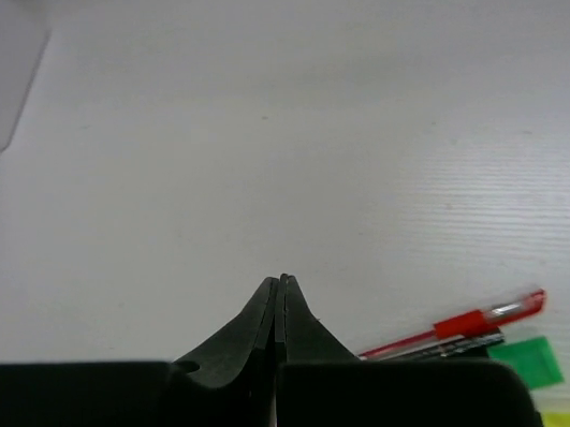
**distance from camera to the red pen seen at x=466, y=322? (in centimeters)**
Roughly 24.7 cm from the viewpoint.

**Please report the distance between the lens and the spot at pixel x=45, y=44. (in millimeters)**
I'd estimate 460 mm.

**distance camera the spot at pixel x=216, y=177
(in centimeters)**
About 34.1 cm from the camera.

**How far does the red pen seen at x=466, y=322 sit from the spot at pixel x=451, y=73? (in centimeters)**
Estimated: 16.7 cm.

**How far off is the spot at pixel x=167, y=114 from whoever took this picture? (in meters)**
0.374 m or so.

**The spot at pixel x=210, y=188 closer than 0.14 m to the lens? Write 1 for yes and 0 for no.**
0

